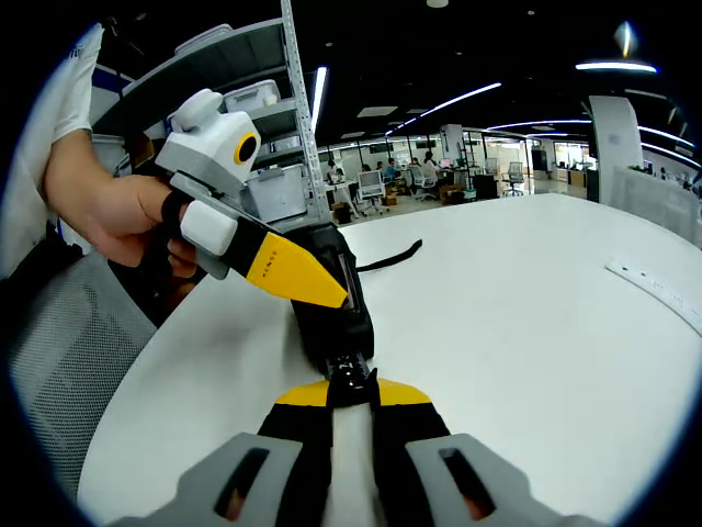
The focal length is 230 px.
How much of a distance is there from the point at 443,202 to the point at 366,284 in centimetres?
438.3

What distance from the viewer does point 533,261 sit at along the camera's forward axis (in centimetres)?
21.1

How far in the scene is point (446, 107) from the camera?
160.69 inches

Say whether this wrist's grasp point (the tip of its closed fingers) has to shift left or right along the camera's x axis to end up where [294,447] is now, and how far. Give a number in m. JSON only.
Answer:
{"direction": "left", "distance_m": 0.022}

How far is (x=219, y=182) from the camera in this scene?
0.149 meters

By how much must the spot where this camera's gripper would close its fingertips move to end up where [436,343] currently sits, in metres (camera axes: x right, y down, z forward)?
(0.051, -0.013, 0.021)

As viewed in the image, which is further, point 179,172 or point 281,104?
point 281,104

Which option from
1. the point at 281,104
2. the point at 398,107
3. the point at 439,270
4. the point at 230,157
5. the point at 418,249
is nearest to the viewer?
the point at 230,157

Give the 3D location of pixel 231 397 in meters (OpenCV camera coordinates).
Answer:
(-0.085, 0.087, 0.126)

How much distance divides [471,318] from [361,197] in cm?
419.7

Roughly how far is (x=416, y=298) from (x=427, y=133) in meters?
6.280

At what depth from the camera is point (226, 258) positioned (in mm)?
112

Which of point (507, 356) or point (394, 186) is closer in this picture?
point (507, 356)

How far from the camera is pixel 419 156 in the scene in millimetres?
5230

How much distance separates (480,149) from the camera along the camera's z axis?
4711mm

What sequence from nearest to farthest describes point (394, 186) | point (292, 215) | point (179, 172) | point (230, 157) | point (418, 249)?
point (179, 172)
point (230, 157)
point (418, 249)
point (292, 215)
point (394, 186)

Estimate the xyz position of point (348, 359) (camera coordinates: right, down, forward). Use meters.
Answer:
(-0.004, 0.052, 0.129)

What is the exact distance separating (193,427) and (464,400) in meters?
0.169

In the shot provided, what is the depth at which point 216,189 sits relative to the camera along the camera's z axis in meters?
0.150

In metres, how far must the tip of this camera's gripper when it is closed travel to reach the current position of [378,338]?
0.043

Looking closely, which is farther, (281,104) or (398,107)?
(398,107)

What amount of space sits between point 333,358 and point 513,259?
0.231 metres

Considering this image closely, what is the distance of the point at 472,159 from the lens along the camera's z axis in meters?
4.583

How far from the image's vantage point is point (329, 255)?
5.36 inches

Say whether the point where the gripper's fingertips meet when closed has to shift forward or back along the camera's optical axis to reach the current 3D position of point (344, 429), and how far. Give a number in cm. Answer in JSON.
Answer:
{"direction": "back", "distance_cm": 2.6}

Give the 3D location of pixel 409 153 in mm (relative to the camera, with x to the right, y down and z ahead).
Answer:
(1383, -2991, 5243)

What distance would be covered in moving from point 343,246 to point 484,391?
0.121m
